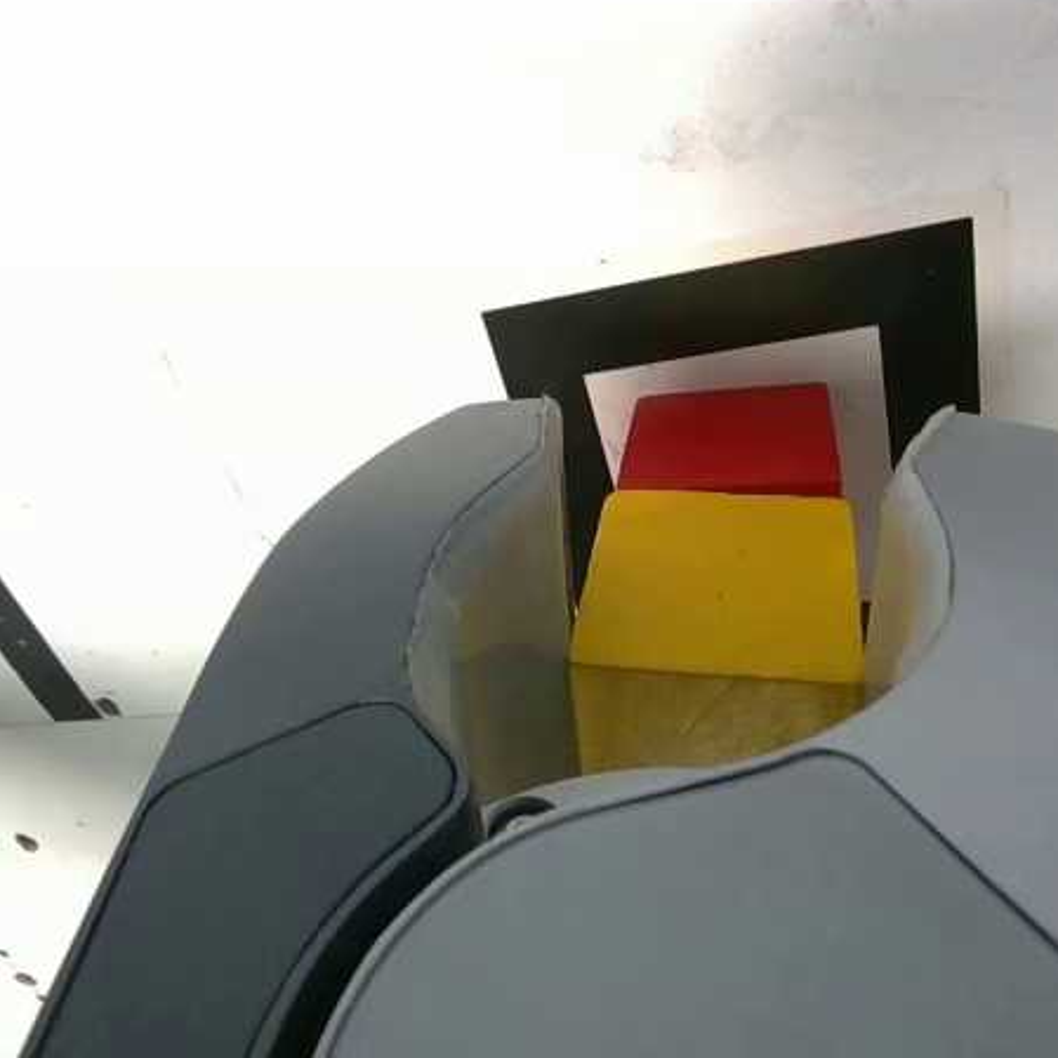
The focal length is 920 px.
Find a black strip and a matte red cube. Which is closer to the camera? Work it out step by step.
Black strip: pixel (5, 620), depth ≈ 28.0 cm
Matte red cube: pixel (759, 439), depth ≈ 17.4 cm
Depths: 17.4 < 28.0
Closer to the camera: matte red cube
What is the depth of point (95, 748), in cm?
30.8
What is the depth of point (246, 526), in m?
0.241
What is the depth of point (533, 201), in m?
0.182
